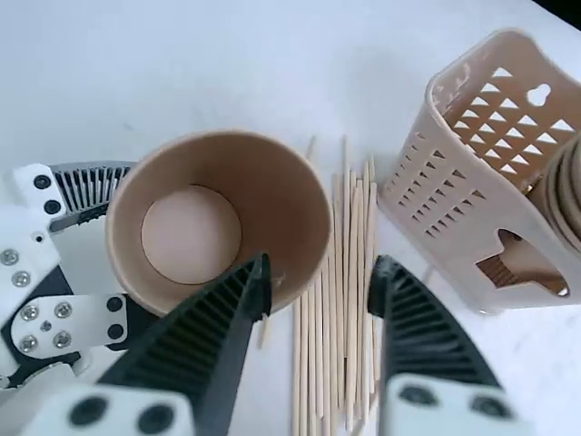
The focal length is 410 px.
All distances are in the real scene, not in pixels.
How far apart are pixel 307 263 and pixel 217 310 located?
75 mm

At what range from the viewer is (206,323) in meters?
0.10

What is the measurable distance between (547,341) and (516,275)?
0.330 ft

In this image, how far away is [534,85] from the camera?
0.24 metres

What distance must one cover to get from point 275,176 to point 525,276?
18.2 cm

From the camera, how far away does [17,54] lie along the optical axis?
1.416ft

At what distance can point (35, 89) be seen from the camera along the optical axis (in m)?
0.42

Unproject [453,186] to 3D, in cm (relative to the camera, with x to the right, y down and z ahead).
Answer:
(10.1, -1.5, 24.8)

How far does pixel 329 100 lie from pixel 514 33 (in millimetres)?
197

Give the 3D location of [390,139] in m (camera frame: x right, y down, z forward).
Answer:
(0.099, -0.068, 0.385)

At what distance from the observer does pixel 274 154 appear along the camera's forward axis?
0.571ft

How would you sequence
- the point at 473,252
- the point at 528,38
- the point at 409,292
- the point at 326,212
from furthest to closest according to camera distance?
the point at 473,252
the point at 528,38
the point at 326,212
the point at 409,292

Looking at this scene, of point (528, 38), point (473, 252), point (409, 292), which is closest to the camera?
point (409, 292)

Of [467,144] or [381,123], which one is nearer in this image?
[467,144]

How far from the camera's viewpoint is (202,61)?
1.381 ft

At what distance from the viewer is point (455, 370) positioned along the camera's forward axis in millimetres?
87

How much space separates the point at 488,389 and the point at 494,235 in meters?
0.19

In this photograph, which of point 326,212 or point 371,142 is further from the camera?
point 371,142

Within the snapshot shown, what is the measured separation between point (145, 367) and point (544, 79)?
253mm

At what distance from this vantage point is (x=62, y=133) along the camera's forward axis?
1.309ft

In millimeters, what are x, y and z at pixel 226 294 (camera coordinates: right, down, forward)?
(-17, 23, 116)

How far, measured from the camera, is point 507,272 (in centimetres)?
27.1
